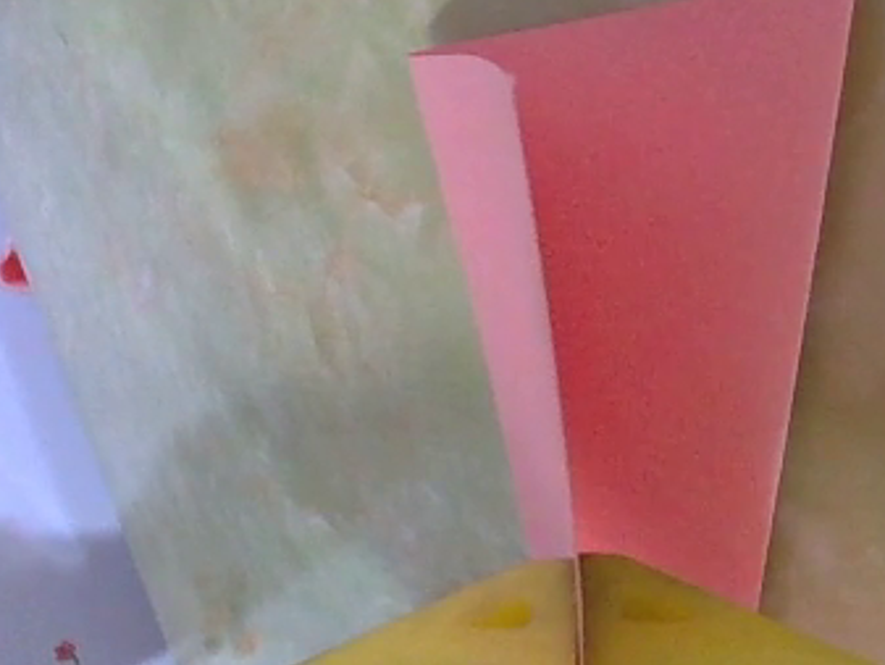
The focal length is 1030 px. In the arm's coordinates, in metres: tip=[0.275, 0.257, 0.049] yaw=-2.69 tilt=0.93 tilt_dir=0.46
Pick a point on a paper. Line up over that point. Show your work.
Paper: pixel (636, 156)
Where the gripper would land: (842, 448)
Error right in the picture ≈ -0.017 m
Error up in the picture ≈ 0.034 m
Picture right, in the arm's axes = (cos(yaw), sin(yaw)) = (cos(-2.69), sin(-2.69)) = (-0.900, -0.436)
Picture up, in the arm's axes = (-sin(yaw), cos(yaw)) = (0.436, -0.900)
Move = error right × picture right + error up × picture up = -0.017 × (-0.900, -0.436) + 0.034 × (0.436, -0.900) = (0.030, -0.023) m
Target = tip + move = (0.275, 0.257) + (0.030, -0.023) = (0.305, 0.234) m
Length of the move = √(0.030² + (-0.023)²) = 0.038 m
Lined up before moving (within 0.02 m)? 0.038 ≥ 0.02, so no
